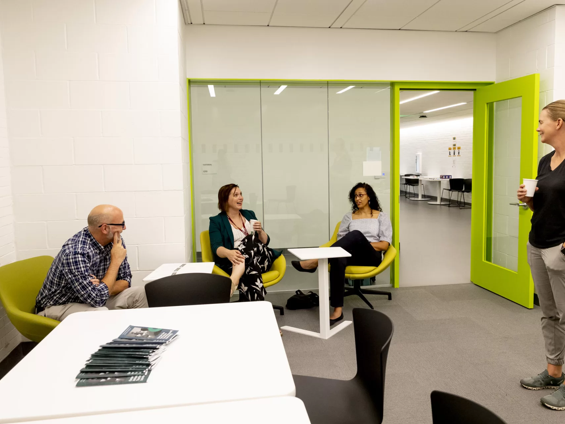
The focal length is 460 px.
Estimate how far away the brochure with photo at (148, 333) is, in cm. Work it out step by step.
Endpoints: (123, 331), (176, 336)
True size ≈ 21.6 cm
Size in the image = √((176 − 123)² + (336 − 331)²) = 53 px
Depth = focal length × true size ÷ size in the image = 460 × 21.6 ÷ 53 = 187.5 cm
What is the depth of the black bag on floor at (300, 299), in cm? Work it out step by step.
Endpoints: (286, 301), (318, 298)
True size ≈ 32.0 cm
Size in the image = √((318 − 286)² + (301 − 298)²) = 32 px
Depth = focal length × true size ÷ size in the image = 460 × 32.0 ÷ 32 = 460.0 cm
